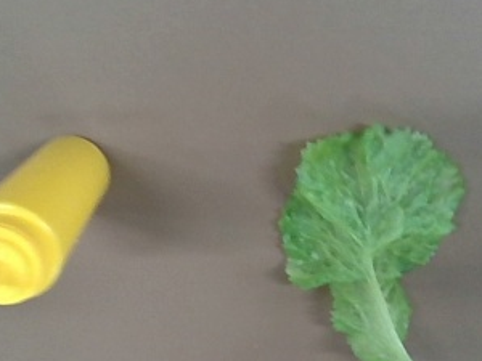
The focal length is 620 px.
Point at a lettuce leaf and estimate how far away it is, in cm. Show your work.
Location: (375, 198)
Edges: (341, 331), (390, 130)
Span in pixels = √((390 - 341)² + (331 - 130)²) = 207 px
Physical span ≈ 13.6 cm
Distance from the camera = focal length × physical span / span in pixels = 620 × 13.6 / 207 = 40.7 cm
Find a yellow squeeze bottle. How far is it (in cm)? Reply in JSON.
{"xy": [15, 239], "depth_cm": 26.3}
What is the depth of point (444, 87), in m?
0.380
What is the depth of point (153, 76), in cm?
37.7
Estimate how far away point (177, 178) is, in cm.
40.3
